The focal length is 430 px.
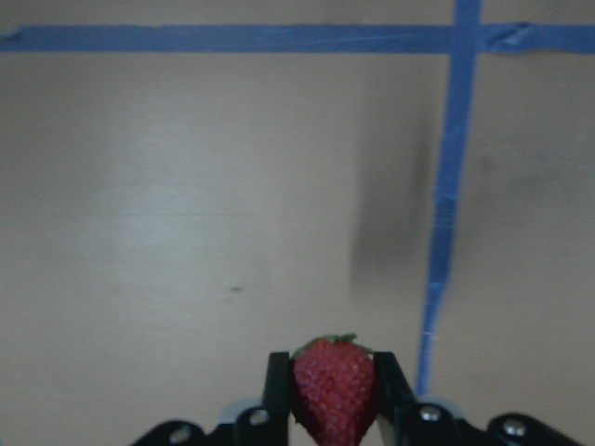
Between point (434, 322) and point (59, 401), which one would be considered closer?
point (434, 322)

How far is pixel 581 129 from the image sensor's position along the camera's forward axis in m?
0.168

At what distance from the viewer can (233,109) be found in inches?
6.92

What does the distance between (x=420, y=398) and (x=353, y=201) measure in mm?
107

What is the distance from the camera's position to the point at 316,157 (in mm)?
180

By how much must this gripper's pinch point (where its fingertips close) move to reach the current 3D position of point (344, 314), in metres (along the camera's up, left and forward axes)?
(0.015, -0.009, 0.042)

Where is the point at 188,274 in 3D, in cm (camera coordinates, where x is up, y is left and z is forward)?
(-2.3, 5.2, 20.2)

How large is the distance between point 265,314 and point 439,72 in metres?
0.129

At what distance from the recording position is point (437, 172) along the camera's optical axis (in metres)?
0.178

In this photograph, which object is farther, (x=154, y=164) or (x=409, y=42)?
(x=154, y=164)

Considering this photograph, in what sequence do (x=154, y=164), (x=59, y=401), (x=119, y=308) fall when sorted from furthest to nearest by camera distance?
(x=59, y=401) → (x=119, y=308) → (x=154, y=164)

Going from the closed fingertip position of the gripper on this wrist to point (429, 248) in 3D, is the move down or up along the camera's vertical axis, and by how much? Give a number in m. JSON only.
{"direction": "up", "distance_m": 0.047}

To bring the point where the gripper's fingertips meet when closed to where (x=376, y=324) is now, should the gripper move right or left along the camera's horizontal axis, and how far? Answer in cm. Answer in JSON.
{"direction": "right", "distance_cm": 2.4}

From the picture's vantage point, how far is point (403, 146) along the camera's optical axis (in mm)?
176

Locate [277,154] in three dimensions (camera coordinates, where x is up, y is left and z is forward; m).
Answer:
(0.029, 0.009, 0.181)

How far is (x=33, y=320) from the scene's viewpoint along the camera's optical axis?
21.5 centimetres

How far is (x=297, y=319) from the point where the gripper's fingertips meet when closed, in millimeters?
48

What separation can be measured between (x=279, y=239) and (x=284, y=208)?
0.015 m

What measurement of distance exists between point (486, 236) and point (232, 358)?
13.2 centimetres

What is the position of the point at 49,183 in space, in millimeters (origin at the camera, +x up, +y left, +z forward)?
(18, 111, 191)

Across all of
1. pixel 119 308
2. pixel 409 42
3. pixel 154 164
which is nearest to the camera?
pixel 409 42

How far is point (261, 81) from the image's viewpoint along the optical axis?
172mm

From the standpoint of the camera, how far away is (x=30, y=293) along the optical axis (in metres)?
0.210

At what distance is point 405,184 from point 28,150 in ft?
0.536

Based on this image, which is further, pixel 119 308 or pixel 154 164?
pixel 119 308

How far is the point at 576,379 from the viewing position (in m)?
0.205

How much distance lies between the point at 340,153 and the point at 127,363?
0.150 m
